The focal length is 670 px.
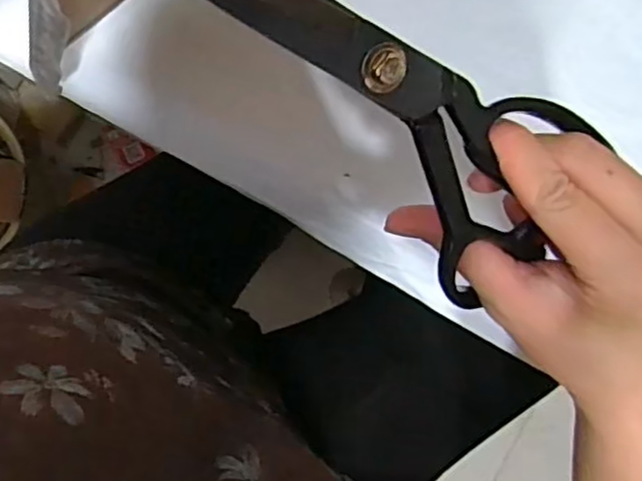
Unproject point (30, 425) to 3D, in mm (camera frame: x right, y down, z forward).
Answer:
(-104, 66, 232)

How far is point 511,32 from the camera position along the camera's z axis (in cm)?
47.2

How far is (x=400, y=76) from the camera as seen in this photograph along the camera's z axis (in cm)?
22.0

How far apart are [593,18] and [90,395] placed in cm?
41.0

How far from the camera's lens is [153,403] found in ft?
0.951

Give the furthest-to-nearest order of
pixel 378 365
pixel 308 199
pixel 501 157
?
pixel 378 365 > pixel 308 199 > pixel 501 157

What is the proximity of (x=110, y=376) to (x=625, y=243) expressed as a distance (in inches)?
7.99

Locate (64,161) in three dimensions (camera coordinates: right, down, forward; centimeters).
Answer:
(-45.8, -14.1, 114.0)

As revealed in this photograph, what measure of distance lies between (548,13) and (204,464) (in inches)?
14.71

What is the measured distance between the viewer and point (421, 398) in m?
0.535

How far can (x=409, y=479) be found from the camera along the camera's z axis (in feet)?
1.879

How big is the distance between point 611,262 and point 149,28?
0.325 meters

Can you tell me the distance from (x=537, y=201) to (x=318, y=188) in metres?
0.226

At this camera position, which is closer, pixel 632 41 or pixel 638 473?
pixel 638 473

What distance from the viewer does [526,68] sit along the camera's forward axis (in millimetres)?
472

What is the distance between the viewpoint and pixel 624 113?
48.3 cm

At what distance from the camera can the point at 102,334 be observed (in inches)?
11.54

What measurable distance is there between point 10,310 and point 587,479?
0.278 meters

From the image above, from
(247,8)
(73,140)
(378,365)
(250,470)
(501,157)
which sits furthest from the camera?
(73,140)

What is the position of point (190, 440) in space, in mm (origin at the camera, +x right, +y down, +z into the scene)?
(-57, 85, 287)

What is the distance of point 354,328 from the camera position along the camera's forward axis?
1.872 ft

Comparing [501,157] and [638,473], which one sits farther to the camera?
[638,473]

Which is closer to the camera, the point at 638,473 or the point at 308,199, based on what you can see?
the point at 638,473
